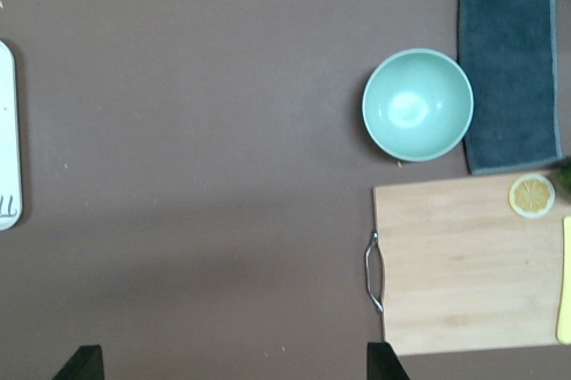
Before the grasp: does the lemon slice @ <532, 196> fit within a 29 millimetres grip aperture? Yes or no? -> No.
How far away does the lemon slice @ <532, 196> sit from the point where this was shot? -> Approx. 0.583 metres.
